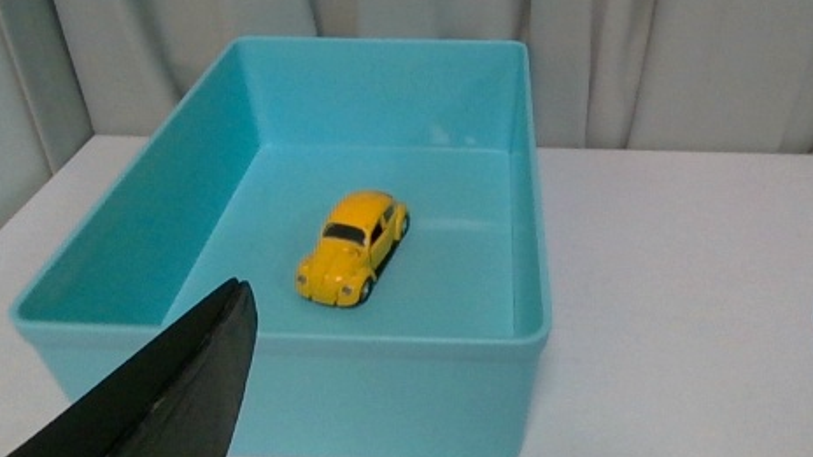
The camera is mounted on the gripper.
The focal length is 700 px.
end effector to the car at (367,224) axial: 27.3 cm
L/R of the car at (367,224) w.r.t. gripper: left
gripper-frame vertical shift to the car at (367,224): 19.5 cm down
